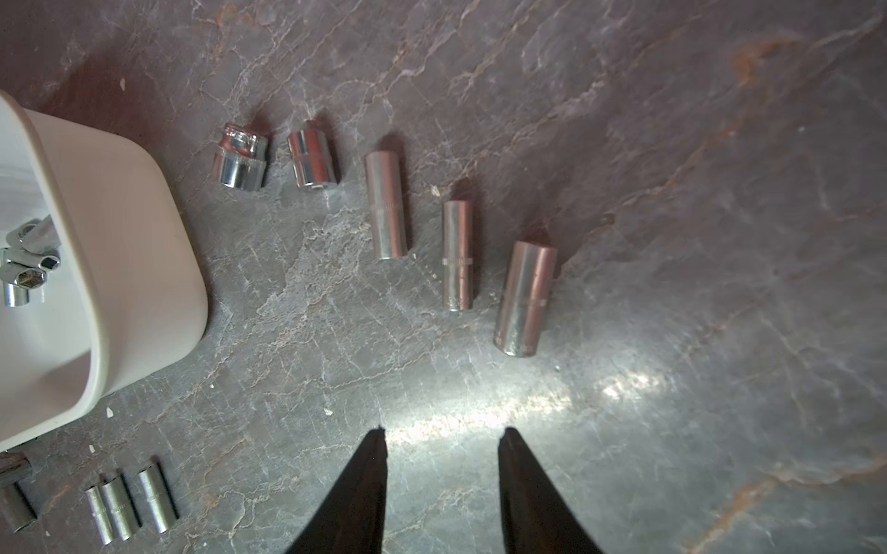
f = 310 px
Pointing the TCP at the slim chrome socket seen at (457,208) means moving it in the image up.
Compared with the jaws, the shiny socket seen at (380,162) is off to the left.
For the fingertips to be even with the shiny socket seen at (380,162), the arm must advance 90 millimeters.
Looking down the gripper's axis, the fingertips are behind the slim chrome socket seen at (457,208) by 75 millimeters.
On the wrist cam picture, the shiny socket seen at (380,162) is away from where the fingers aim, vertically, by 66 millimeters up.
The off-center distance of the slim chrome socket seen at (457,208) from the gripper centerline is 8 millimeters to the right.
